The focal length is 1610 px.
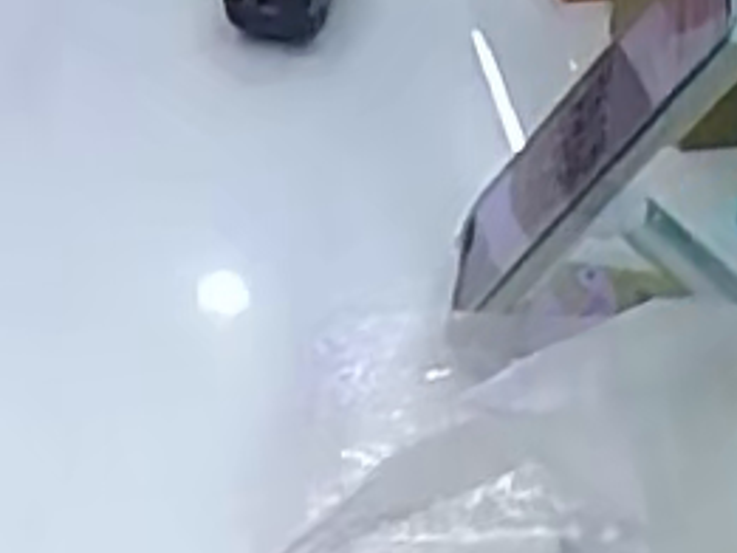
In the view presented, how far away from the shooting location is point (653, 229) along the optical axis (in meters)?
0.59

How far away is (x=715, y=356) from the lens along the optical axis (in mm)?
541

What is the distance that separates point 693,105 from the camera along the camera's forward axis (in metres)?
0.51

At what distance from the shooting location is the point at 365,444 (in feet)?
1.90

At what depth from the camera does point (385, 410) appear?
0.58m

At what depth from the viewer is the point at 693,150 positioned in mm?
715

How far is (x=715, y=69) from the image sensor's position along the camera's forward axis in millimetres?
504
